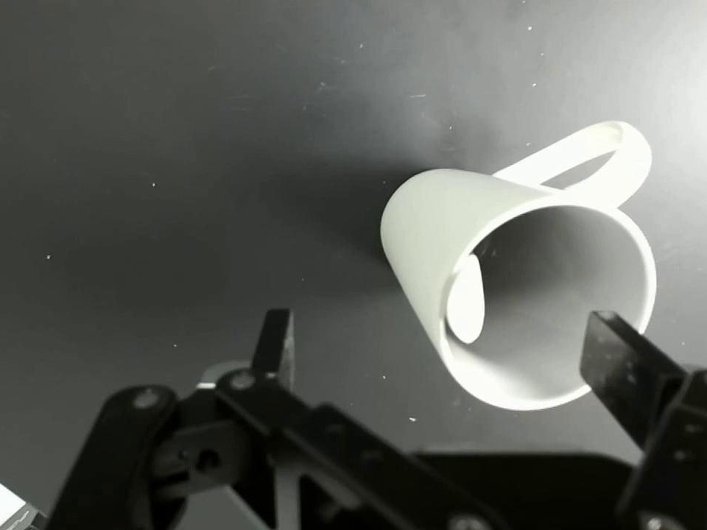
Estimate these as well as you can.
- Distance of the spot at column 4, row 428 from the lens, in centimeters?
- The depth is 31.6 cm.
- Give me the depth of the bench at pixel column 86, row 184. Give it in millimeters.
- I'd say 280 mm.
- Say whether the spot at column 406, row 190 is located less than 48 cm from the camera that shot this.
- yes
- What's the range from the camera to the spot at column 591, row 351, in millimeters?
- The camera is 158 mm from the spot at column 591, row 351.
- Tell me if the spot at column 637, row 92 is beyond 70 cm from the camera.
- no
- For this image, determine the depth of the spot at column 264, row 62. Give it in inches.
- Approximately 10.9 in.
